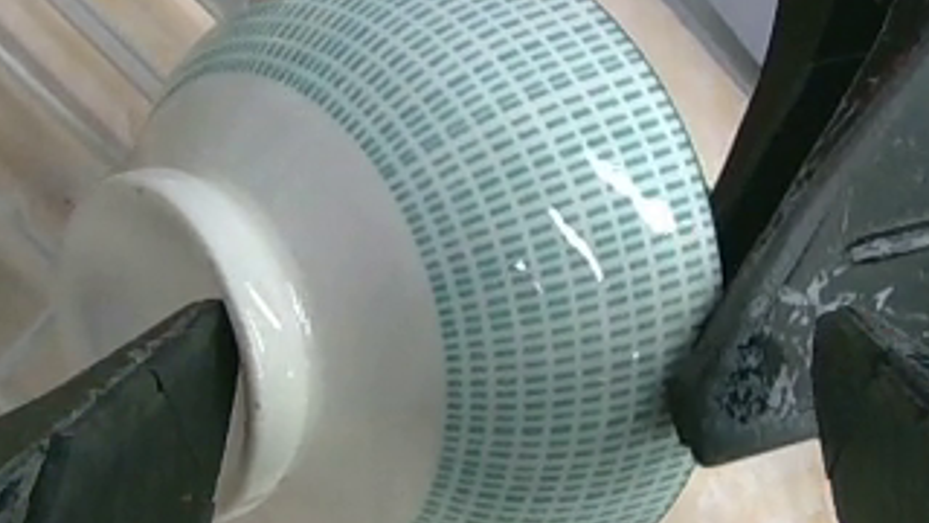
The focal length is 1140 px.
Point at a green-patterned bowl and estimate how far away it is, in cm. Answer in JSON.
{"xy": [431, 181], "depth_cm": 14.5}
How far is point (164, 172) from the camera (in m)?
0.15
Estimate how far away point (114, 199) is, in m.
0.15
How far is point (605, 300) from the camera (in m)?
0.15
